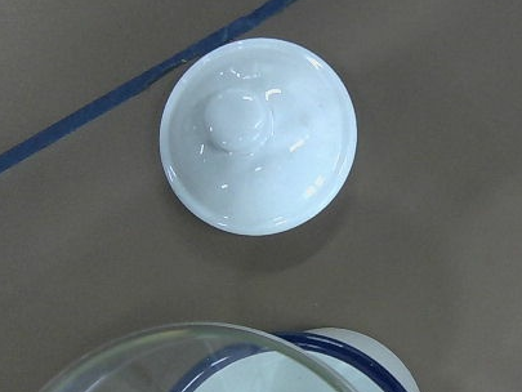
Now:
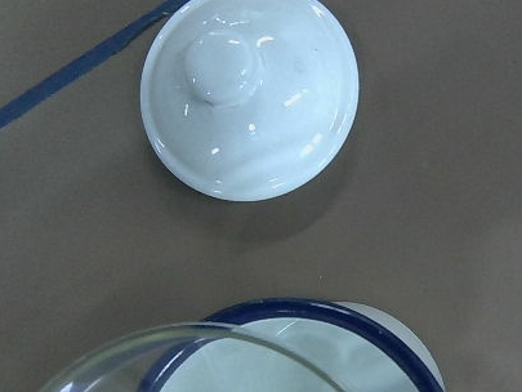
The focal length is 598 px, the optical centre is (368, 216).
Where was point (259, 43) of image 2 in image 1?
[268, 95]
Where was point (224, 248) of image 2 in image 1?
[230, 275]
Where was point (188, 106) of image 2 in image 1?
[204, 147]
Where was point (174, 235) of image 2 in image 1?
[184, 262]
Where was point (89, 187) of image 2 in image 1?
[108, 215]
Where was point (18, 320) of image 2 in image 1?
[37, 335]
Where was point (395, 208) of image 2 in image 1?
[385, 245]
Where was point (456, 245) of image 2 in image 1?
[439, 280]
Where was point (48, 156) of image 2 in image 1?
[70, 185]
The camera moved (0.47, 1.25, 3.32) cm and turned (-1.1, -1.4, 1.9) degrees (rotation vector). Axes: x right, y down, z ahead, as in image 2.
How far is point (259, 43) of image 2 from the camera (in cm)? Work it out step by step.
Match in image 1: (268, 95)
Lens distortion: small
Without the rotation = (268, 95) rotated by (1.1, 1.4, -1.9) degrees = (278, 87)
Disparity in y = 87 - 43 = 44 px
Pixels from centre = 87 - 216 = -129 px
Depth = (focal length * move down - pixels from centre * move ahead) / disparity = (598 * 1.25 - (-129) * 3.32) / 44 = (747.5 - (-428.28)) / 44 = 1175.78 / 44 = 26.7 cm
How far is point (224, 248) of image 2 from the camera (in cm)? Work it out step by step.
Match in image 1: (230, 275)
Lens distortion: small
Without the rotation = (230, 275) rotated by (1.1, 1.4, -1.9) degrees = (247, 267)
Disparity in x = 247 - 224 = 23 px
Pixels from centre = 247 - 368 = -121 px
Depth = (focal length * move right - pixels from centre * move ahead) / disparity = (598 * 0.47 - (-121) * 3.32) / 23 = (281.06 - (-401.72)) / 23 = 682.78 / 23 = 29.7 cm
